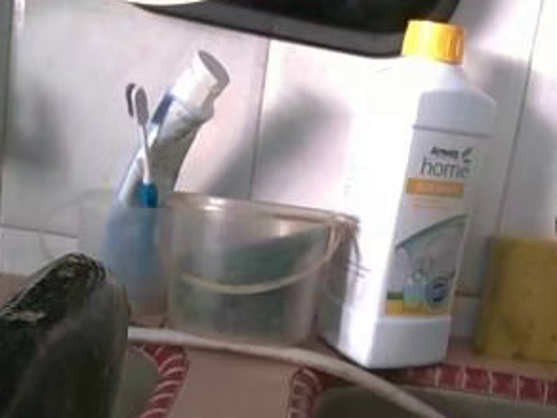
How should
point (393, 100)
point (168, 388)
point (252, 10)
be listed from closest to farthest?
point (168, 388) → point (393, 100) → point (252, 10)

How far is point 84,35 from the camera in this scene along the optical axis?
1.877 ft

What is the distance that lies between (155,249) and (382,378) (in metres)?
0.177

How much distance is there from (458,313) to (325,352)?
12.9 cm

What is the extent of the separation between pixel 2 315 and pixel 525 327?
526 millimetres

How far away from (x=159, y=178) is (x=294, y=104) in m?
0.120

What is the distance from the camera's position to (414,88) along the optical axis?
47.3cm

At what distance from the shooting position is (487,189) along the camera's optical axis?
575 mm

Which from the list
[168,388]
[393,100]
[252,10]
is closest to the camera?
[168,388]

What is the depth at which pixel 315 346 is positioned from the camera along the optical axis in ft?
1.680

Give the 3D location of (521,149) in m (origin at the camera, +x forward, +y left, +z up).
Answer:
(0.569, -0.182, 0.044)

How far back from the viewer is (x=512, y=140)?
1.866ft

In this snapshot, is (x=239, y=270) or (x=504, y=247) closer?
(x=239, y=270)

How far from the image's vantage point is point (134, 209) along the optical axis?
1.715 ft

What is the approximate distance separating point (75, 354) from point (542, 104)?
0.536 meters

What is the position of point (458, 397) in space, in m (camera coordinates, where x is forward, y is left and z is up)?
(0.509, -0.122, -0.128)

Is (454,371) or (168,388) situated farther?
(454,371)

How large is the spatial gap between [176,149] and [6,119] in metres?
0.153

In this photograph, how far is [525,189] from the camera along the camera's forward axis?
574 mm

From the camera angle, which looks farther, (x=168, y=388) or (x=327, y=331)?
(x=327, y=331)

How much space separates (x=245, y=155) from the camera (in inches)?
22.86

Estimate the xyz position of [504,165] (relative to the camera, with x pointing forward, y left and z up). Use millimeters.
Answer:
(572, -169, 33)

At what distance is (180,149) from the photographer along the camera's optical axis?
520mm
